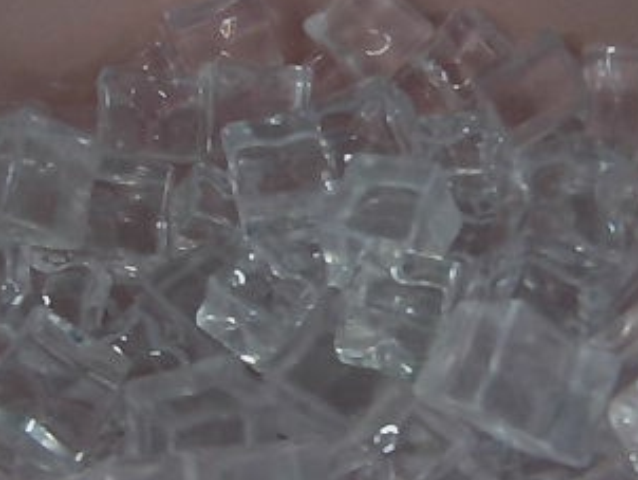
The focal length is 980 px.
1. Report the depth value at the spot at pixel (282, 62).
24.7 centimeters
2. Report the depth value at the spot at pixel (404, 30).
24.1 centimeters
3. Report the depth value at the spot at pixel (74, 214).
20.7 centimeters
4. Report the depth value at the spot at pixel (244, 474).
14.7 centimeters
